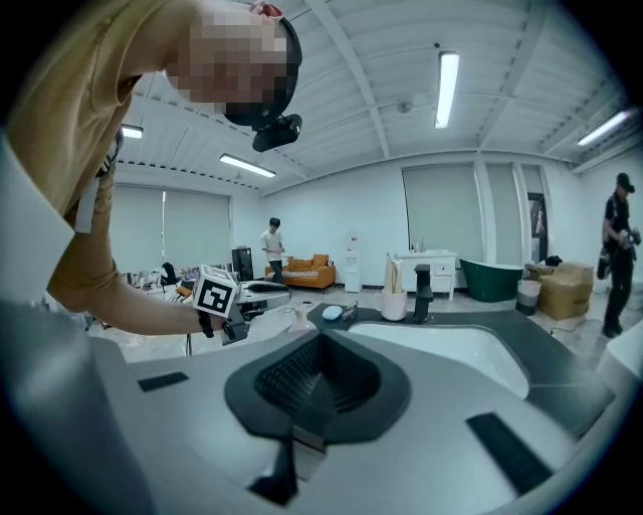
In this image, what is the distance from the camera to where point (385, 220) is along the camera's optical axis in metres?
2.845

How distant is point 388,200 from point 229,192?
13.187 ft

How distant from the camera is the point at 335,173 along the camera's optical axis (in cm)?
326.5

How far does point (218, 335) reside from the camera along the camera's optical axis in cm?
158.1

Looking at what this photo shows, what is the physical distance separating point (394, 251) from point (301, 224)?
229.9 cm

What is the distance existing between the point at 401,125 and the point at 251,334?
145.60 inches

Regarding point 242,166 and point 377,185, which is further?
point 377,185

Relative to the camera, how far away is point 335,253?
11.341 feet

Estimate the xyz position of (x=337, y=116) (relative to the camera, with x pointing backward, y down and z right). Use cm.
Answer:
(-169.1, -198.0, 27.9)

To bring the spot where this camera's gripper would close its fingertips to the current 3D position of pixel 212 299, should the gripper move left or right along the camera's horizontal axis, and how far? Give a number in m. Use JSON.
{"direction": "left", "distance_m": 0.174}

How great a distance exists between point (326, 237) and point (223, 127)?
9.462ft

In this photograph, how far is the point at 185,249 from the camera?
9.678 feet

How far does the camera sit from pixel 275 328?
181.5 centimetres

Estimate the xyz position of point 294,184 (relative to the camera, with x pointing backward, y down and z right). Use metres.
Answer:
(-3.688, -1.838, -0.584)

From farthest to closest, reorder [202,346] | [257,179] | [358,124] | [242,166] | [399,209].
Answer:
[257,179] → [399,209] → [242,166] → [358,124] → [202,346]

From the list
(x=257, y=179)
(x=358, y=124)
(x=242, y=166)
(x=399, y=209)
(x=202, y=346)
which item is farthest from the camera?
(x=257, y=179)

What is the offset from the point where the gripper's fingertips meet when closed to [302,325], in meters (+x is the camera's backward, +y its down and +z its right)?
(-0.212, 0.103, -0.025)

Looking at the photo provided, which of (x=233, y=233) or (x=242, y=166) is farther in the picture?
(x=233, y=233)

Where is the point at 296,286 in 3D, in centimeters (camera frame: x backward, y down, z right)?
(-362.9, 75.0, -50.2)

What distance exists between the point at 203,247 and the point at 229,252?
0.741m

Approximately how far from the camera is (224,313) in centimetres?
23.8

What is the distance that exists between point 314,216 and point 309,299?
1.959 meters

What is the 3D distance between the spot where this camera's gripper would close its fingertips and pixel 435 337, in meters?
0.438

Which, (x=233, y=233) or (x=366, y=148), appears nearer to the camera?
(x=366, y=148)

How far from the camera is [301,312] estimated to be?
1.078ft

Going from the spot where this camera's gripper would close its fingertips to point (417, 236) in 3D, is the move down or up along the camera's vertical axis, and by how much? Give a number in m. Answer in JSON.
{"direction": "up", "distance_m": 0.415}

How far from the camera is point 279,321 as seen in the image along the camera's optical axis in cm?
199.4
